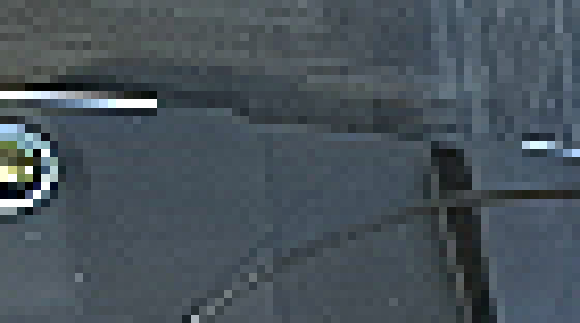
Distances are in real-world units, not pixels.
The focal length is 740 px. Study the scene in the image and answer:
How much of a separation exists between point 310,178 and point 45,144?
21.5 cm

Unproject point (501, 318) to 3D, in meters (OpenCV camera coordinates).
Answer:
(0.178, 0.133, 0.605)

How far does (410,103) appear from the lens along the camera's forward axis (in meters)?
0.981

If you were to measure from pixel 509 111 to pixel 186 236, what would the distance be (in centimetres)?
65.5

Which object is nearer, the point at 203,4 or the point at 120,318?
the point at 120,318

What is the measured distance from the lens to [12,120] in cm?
51.4

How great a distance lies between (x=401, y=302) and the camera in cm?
60.9

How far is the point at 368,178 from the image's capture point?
661 mm

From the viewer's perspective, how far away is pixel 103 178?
0.523m

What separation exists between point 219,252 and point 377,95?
0.481 m

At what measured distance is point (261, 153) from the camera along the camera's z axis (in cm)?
58.2

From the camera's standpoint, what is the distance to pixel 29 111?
522mm

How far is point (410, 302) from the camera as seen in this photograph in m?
0.612

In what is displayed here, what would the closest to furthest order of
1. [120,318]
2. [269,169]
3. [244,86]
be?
[120,318] < [269,169] < [244,86]

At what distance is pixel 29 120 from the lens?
1.702ft

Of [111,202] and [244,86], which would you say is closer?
[111,202]

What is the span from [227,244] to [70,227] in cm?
10.3

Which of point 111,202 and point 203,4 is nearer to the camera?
point 111,202

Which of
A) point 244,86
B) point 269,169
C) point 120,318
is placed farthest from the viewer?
point 244,86

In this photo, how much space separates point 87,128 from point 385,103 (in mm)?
506

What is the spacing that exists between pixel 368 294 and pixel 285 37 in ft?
1.381

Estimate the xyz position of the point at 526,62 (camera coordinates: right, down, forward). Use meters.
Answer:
(0.347, -0.148, 1.080)

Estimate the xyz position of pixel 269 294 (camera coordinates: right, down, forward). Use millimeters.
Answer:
(-14, 95, 535)
